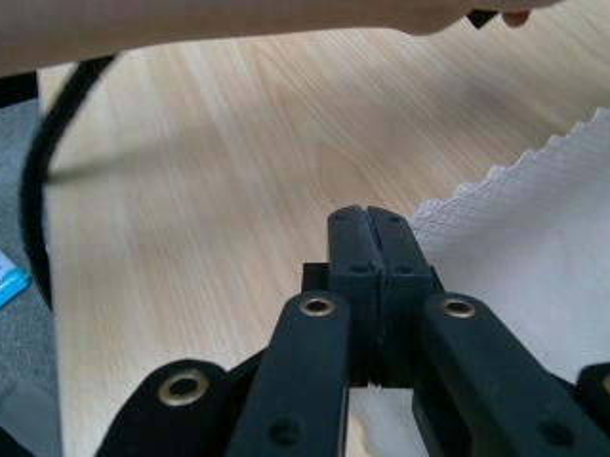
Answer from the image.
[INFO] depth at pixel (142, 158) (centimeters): 23
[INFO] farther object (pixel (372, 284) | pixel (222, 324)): pixel (222, 324)
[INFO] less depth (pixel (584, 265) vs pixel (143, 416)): pixel (143, 416)
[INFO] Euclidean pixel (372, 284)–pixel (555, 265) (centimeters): 13
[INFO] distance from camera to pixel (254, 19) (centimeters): 16
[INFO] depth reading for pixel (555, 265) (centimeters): 17
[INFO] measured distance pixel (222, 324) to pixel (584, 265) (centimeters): 15
